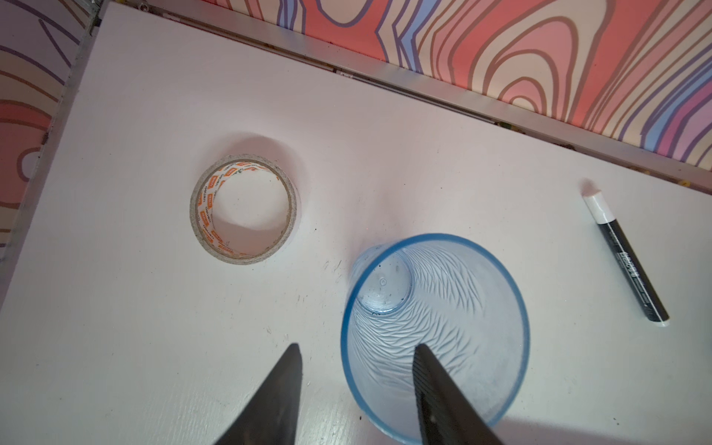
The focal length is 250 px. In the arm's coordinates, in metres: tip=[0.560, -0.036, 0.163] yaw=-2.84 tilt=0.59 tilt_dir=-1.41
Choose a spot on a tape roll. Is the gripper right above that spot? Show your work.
Tape roll: pixel (243, 164)
Spot straight below the gripper: (354, 352)
Error right in the image ~ -0.089 m
Error up in the image ~ 0.110 m
Image right, in the arm's axes = (cos(yaw), sin(yaw)) = (cos(-2.84), sin(-2.84)) = (-0.955, -0.297)
Image up, in the arm's axes = (-sin(yaw), cos(yaw)) = (0.297, -0.955)
Move = error right * image right + error up * image up = -0.089 * (-0.955, -0.297) + 0.110 * (0.297, -0.955) = (0.118, -0.079) m
Goal = tip + move = (0.560, -0.036) + (0.118, -0.079) = (0.678, -0.115) m
Distance to move = sqrt(0.118**2 + (-0.079)**2) = 0.142 m
Lined up (within 0.02 m)? 0.142 >= 0.02, so no
